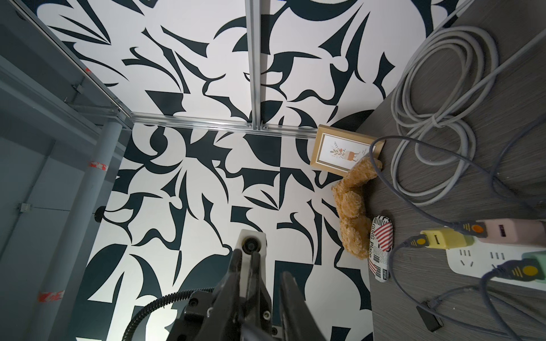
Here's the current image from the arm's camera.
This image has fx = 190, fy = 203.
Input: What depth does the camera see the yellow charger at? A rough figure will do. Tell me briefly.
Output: 28 cm.
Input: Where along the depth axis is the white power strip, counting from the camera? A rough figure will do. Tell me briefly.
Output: I'd say 29 cm.
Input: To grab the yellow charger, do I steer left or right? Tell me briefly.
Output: Right, as far as I can tell.
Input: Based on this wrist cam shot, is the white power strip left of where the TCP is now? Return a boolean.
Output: False
